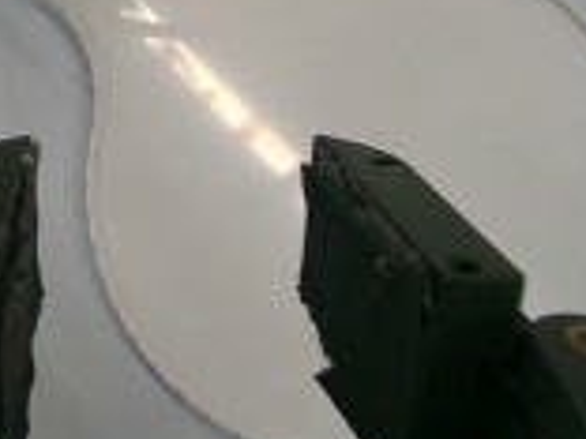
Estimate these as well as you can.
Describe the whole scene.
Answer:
Two dark gripper jaws with rough inner faces stand apart, one at the left edge and a larger one on the right. Behind them is a smooth, shiny white surface with a wavy curved edge and a bright streak of reflected light. A paler bluish-grey area lies beyond that edge on the left.
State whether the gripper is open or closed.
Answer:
It is open.
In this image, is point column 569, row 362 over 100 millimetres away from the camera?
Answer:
No
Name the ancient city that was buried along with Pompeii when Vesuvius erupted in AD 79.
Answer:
Herculaneum
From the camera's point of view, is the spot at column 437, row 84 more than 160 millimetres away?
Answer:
Yes
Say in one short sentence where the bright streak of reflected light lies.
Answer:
The bright streak is on the glossy white surface, up and to the left of the right-hand jaw.
